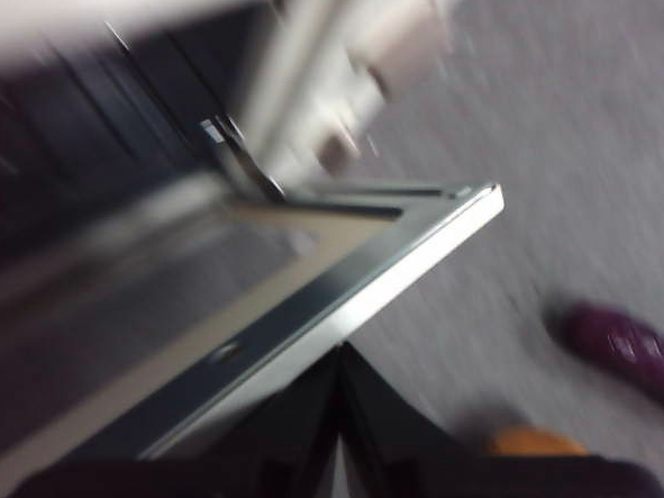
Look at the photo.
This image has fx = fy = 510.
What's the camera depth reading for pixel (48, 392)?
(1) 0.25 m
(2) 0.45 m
(1)
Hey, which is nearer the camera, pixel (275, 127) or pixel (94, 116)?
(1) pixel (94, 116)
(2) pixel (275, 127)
(2)
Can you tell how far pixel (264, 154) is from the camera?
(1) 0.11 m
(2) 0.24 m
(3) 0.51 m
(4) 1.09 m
(2)
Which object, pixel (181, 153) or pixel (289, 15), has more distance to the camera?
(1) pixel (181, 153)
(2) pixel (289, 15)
(1)
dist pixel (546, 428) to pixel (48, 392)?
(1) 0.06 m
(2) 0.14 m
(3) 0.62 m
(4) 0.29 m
(4)
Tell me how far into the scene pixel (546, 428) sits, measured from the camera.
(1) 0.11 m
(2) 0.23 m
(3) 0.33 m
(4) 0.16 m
(3)
